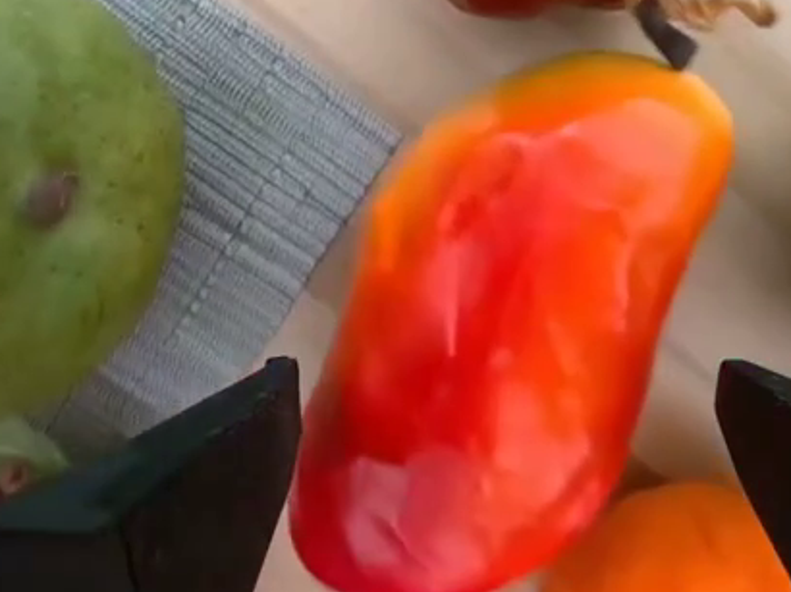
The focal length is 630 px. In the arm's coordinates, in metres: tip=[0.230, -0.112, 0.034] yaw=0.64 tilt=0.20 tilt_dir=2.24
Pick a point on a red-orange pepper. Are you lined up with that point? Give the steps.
Red-orange pepper: at (548, 201)
Where the gripper would land: (522, 382)
Offset right in the image ≈ 0.001 m
Offset up in the image ≈ 0.032 m
Image right, in the arm's axes = (cos(yaw), sin(yaw)) = (cos(0.64), sin(0.64)) = (0.802, 0.597)
Image up, in the arm's axes = (-sin(yaw), cos(yaw)) = (-0.597, 0.802)
Move = offset right × image right + offset up × image up = 0.001 × (0.802, 0.597) + 0.032 × (-0.597, 0.802) = (-0.018, 0.026) m
New position = tip + move = (0.230, -0.112) + (-0.018, 0.026) = (0.212, -0.086) m
Length of the move = √((-0.018)² + 0.026²) = 0.032 m
Lined up (within 0.02 m)? 0.032 ≥ 0.02, so no
